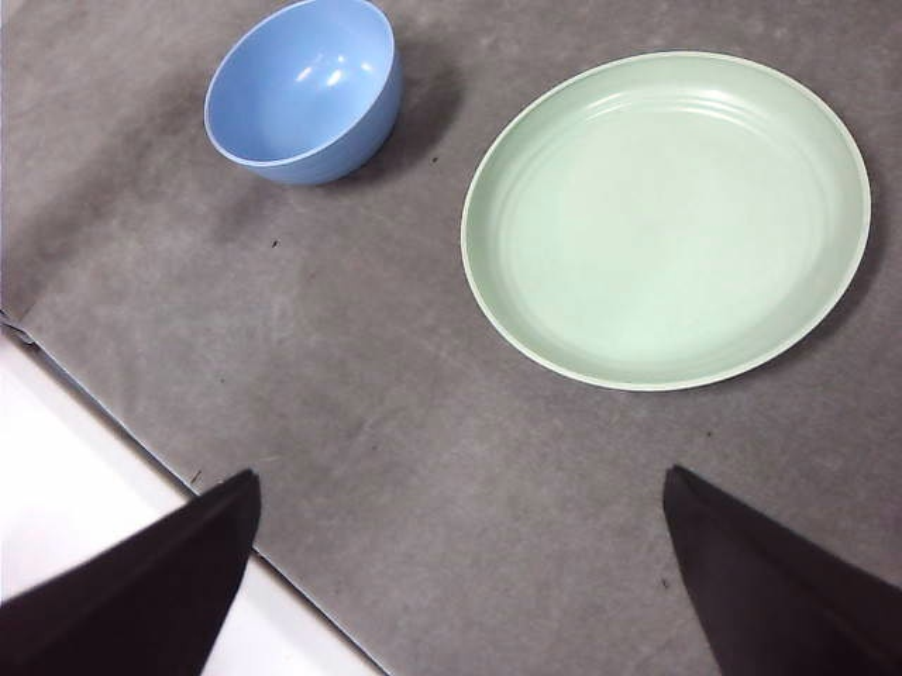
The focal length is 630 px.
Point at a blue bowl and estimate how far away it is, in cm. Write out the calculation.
Location: (302, 104)
Opposite edges: (207, 92), (400, 92)
Size in pixels = 400 − 207 = 193 px
True size ≈ 13.3 cm
Depth = focal length × true size ÷ size in pixels = 630 × 13.3 ÷ 193 = 43.4 cm
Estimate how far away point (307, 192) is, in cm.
44.0
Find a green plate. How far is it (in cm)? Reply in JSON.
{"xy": [668, 214], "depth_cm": 34.4}
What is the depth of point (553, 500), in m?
0.310
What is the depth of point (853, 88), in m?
0.346
